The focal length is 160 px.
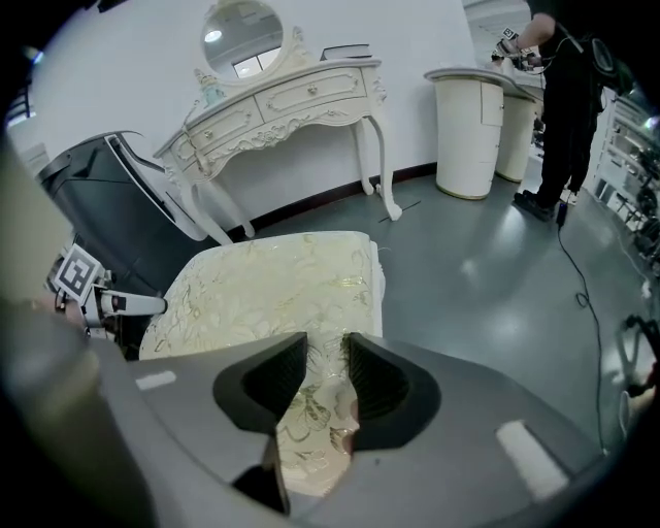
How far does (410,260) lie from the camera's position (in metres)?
0.65

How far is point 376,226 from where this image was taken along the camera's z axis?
0.85 meters

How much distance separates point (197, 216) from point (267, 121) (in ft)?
1.72

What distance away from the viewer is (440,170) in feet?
2.83

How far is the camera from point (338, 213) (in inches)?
40.69

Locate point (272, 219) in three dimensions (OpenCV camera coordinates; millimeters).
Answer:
(-446, -319, 1177)

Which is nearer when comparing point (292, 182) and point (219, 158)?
point (219, 158)

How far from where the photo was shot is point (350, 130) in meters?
0.83

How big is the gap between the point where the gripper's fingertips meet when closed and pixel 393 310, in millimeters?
508

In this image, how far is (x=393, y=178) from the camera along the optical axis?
1114mm

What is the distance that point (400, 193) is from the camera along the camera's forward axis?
3.327 feet

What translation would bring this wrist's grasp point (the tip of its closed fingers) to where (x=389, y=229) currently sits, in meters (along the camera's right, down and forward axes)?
(0.331, -0.216, 0.703)

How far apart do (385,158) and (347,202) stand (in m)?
0.51

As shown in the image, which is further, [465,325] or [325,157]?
[325,157]

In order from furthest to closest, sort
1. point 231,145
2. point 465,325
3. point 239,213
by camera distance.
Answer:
point 239,213, point 231,145, point 465,325

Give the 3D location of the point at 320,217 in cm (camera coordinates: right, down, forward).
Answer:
(-6.4, -29.7, 107.1)

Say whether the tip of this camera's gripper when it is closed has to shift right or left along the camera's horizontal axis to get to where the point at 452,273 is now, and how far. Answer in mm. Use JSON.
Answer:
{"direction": "right", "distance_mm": 507}

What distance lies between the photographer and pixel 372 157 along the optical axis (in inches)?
37.81

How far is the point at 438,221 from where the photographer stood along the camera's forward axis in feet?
2.45

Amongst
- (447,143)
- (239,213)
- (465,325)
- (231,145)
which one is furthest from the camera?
(239,213)

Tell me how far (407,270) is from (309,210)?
0.84 meters

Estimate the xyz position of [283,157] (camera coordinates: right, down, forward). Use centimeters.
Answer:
(-29.9, -66.1, 88.8)

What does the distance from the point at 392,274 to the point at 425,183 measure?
89.7cm

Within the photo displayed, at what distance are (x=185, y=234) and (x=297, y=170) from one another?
0.79 meters

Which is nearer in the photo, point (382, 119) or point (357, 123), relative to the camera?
point (382, 119)

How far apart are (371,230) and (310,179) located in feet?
1.88

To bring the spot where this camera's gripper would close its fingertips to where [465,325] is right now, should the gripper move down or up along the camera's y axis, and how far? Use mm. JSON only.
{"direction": "down", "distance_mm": 171}
